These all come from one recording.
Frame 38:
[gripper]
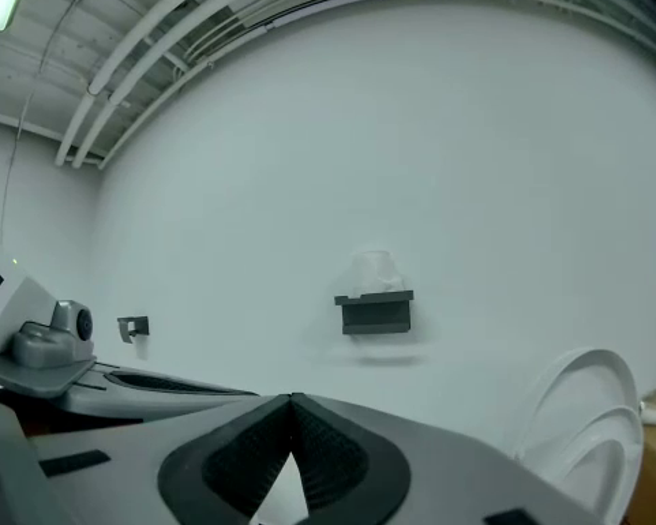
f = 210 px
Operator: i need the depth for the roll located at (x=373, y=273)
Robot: 44.2 cm.
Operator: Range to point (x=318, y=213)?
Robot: 59.9 cm.
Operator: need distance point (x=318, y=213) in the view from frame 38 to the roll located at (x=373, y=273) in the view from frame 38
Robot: 25.8 cm.
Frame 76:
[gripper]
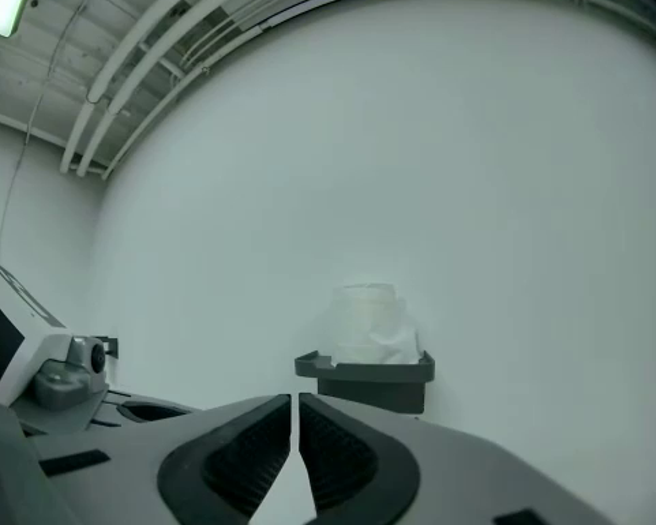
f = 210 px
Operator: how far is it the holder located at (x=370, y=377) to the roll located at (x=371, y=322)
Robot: 6.2 cm.
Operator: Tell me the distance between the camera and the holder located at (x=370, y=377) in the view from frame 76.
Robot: 20.8 cm.
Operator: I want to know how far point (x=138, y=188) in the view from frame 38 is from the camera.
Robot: 95.6 cm.
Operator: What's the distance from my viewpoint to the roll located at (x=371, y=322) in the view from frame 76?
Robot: 23.0 cm.
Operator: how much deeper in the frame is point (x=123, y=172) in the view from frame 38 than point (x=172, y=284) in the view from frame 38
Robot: 35.9 cm.
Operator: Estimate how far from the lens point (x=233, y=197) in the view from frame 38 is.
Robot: 69.8 cm.
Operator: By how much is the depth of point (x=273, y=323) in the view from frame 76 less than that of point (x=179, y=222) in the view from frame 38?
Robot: 40.5 cm.
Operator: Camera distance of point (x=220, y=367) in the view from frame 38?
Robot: 61.2 cm.
